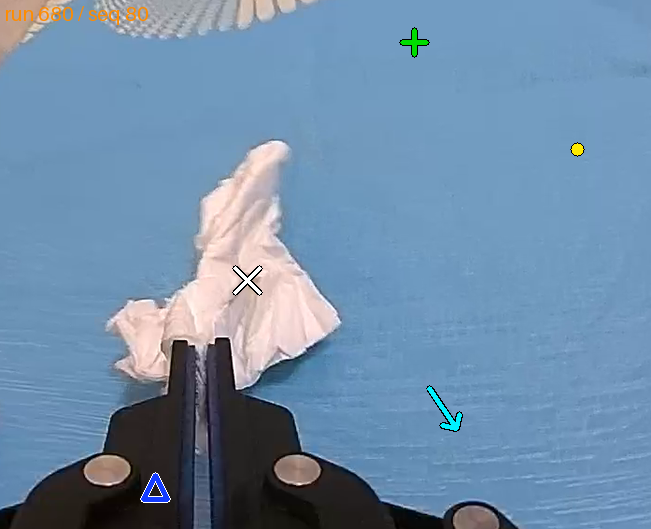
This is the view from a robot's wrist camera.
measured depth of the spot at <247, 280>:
15.4cm
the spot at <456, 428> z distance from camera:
14.5cm
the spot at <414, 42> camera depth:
26.0cm
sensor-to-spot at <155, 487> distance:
7.8cm
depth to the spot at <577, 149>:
19.3cm
